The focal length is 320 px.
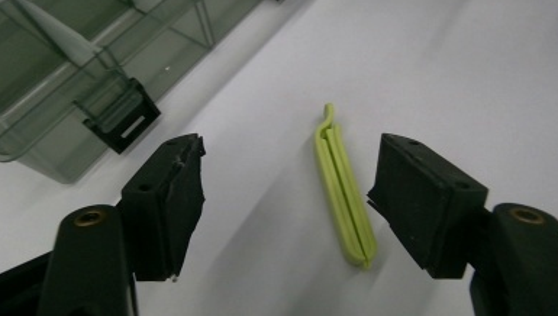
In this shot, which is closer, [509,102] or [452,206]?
[452,206]

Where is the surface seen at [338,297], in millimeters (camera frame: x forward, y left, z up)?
(113, -21, -50)

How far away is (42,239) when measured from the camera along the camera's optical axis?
12.7cm

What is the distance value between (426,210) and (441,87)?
0.097 m

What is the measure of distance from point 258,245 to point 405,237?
0.187ft

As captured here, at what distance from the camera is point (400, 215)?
8.7 centimetres

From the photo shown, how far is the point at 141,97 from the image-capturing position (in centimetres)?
12.8

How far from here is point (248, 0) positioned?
16.8cm

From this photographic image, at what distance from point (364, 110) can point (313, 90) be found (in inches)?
1.02

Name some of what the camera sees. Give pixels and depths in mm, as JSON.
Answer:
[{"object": "clip", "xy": [345, 200], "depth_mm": 118}]

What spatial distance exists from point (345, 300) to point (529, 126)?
0.110 m

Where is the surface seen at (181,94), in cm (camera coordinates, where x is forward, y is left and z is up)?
(15.5, 4.8, 3.1)

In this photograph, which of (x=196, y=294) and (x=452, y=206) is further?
(x=196, y=294)

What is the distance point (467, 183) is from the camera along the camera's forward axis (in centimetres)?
7.0

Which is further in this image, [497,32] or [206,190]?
[497,32]

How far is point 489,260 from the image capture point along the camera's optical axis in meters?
0.064

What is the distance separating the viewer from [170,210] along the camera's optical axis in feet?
0.236

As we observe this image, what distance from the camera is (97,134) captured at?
121 mm
